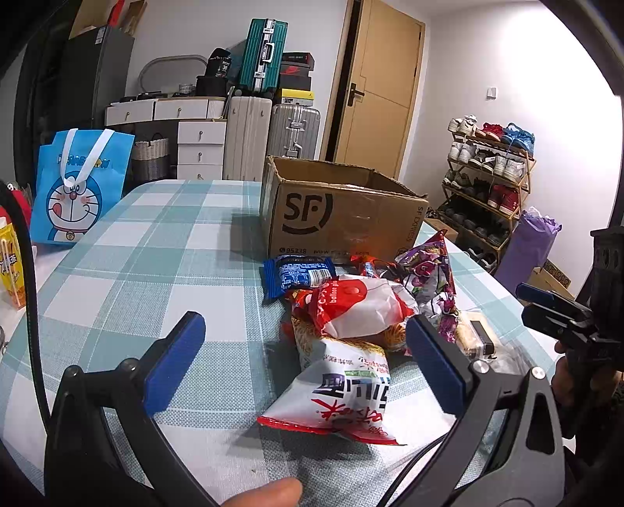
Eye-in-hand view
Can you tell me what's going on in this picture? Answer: A gripper with blue-padded jaws reaches over a table holding a pile of packaged snacks and a cardboard box, in a room with suitcases, drawers and a rack of shoes behind.
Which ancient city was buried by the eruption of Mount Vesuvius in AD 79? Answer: Pompeii was buried by that eruption, along with nearby towns such as Herculaneum.
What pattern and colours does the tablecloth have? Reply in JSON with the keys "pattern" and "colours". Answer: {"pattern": "checked", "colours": ["blue-green", "white"]}
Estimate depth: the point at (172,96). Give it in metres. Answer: about 1.62 m
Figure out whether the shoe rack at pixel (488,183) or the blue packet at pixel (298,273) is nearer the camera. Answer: the blue packet
